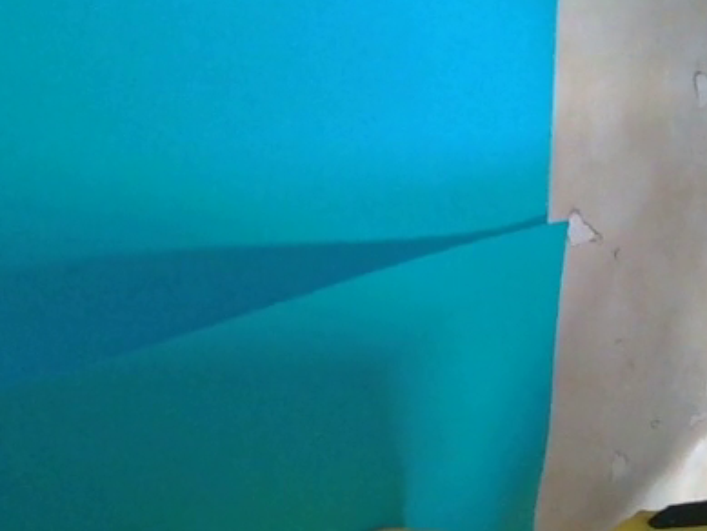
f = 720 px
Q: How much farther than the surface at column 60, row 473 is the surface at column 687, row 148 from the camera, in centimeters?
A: 8.0
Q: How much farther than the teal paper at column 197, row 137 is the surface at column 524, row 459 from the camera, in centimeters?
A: 4.3
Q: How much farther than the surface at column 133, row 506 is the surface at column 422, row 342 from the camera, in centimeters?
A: 2.4
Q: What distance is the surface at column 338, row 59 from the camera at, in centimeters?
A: 7.7
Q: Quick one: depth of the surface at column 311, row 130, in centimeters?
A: 7.6
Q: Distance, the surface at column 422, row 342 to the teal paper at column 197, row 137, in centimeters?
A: 3.9
